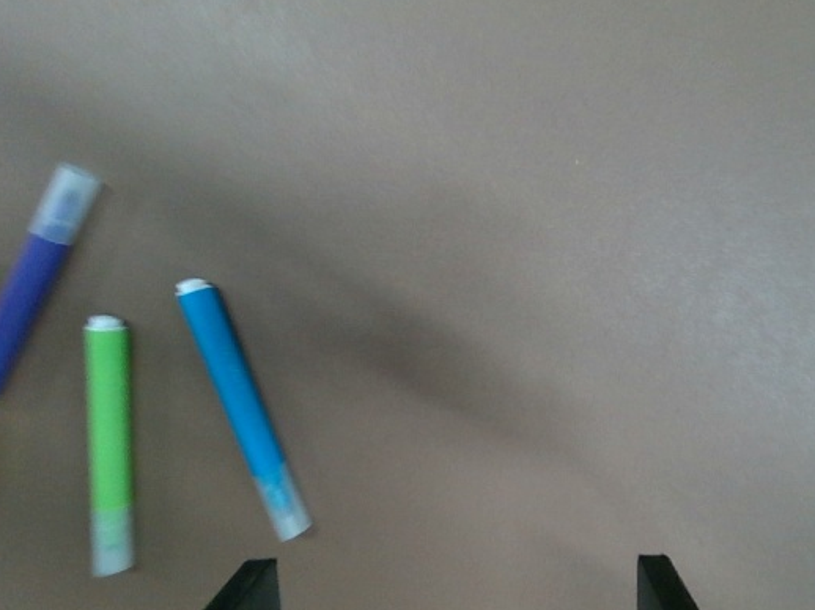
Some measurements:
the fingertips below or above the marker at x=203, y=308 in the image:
below
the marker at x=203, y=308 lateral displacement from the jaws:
left 4.9 in
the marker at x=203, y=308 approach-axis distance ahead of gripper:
4.8 in
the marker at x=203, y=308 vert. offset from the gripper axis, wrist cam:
up 2.5 in
